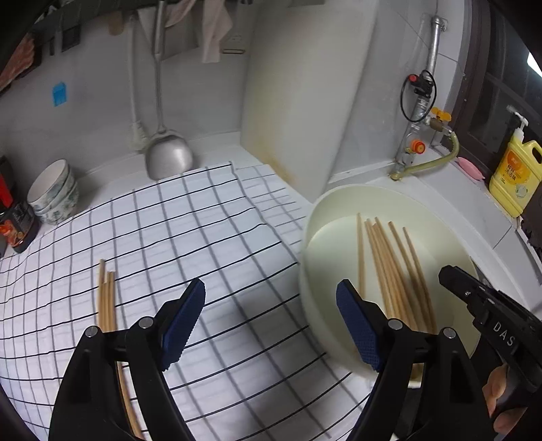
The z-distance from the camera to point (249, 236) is 11.4 in.
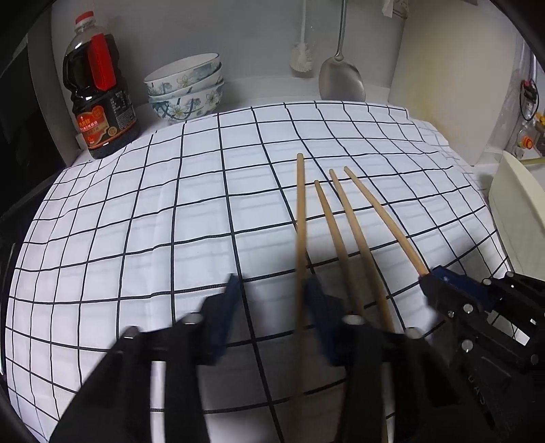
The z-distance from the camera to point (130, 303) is 4.4 in.
